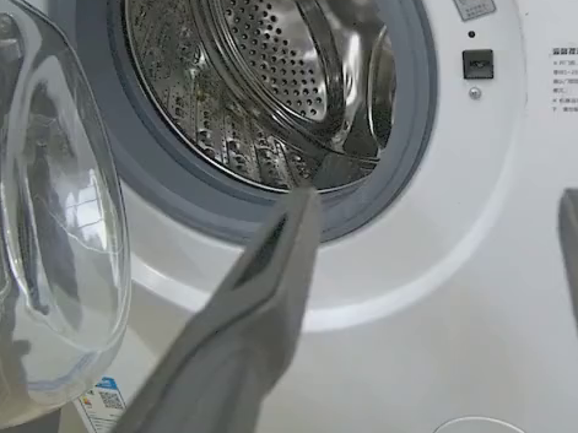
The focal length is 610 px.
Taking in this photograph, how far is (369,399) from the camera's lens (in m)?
0.601

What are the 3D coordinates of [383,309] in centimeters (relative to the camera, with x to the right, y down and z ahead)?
(8.5, 8.3, 54.3)

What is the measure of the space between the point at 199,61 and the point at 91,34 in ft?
1.011

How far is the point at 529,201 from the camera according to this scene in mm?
428

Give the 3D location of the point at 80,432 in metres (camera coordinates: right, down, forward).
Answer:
(-0.258, 0.273, 0.864)

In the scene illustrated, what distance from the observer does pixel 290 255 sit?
0.314 feet

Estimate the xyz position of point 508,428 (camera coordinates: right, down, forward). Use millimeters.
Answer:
(204, 201, 551)

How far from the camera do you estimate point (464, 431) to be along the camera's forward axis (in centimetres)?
57.5

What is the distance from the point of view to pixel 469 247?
47.8 cm

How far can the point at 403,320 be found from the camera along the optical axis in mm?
536

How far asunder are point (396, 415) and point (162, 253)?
27.9cm

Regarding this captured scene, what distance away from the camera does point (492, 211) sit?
455 mm

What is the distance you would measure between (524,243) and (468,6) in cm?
18.6

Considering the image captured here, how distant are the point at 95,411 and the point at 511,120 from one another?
1.985 feet

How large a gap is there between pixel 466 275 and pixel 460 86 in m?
0.158

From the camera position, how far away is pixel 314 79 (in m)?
0.881

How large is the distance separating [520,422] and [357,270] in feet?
0.686

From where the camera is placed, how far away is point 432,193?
48.1 cm
